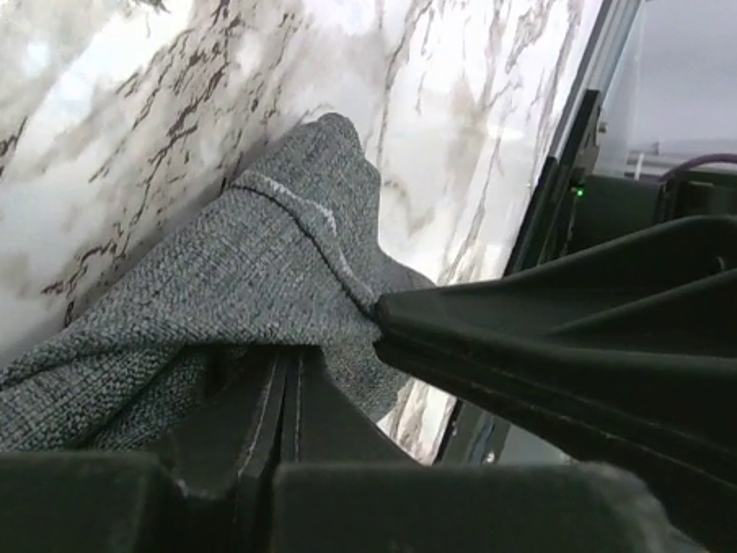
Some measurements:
- which one closer to camera, the point at <644, 317> or the point at <300, 452>?
- the point at <300, 452>
- How far does the point at <305, 238> lie from the point of view of this shot?
- 5.2 in
- Tell me how far it is between the point at <4, 387> and the point at <644, 317>.
- 4.5 in
- Checking: how far is the point at <397, 268> from my camera right now?
- 6.4 in
- Depth to the point at <268, 405>, please.
- 3.9 in
